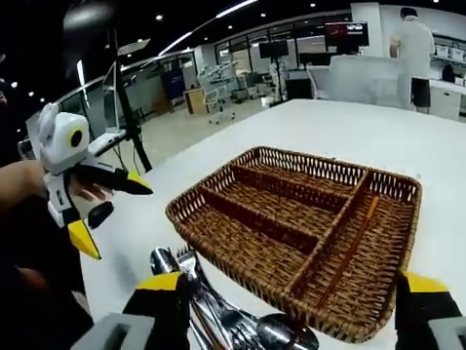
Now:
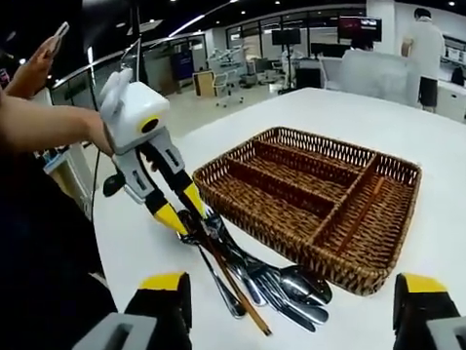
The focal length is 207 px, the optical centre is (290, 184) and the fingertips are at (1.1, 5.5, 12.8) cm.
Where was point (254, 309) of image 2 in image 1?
out of view
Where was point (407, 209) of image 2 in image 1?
[408, 233]
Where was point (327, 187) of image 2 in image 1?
[313, 215]
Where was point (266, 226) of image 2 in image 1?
[238, 272]
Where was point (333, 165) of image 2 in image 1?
[318, 188]
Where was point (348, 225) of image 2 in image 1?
[337, 261]
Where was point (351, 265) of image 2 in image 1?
[336, 319]
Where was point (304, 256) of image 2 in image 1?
[282, 306]
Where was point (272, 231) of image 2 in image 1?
[245, 278]
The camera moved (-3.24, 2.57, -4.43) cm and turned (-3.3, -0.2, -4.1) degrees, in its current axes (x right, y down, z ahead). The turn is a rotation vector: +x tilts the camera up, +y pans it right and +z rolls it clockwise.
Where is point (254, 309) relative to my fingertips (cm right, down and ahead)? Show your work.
Same point in image 1: out of view, so can't triangulate
Estimated depth: about 20.7 cm
Right of the camera: about -4.2 cm
Down from the camera: about 14.7 cm
From the fingertips = (right, down, depth) - fingertips = (-4.2, 14.7, 20.7) - (1.1, 5.5, 12.8) = (-5.3, 9.2, 7.9) cm
Between the fingers? no
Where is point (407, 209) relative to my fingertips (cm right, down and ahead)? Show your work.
Same point in image 1: (408, 233)
Lens distortion: too large to triangulate
Estimated depth: about 27.8 cm
Right of the camera: about 18.0 cm
Down from the camera: about 3.8 cm
From the fingertips = (right, down, depth) - fingertips = (18.0, 3.8, 27.8) - (1.1, 5.5, 12.8) = (16.9, -1.7, 15.0) cm
Between the fingers? no
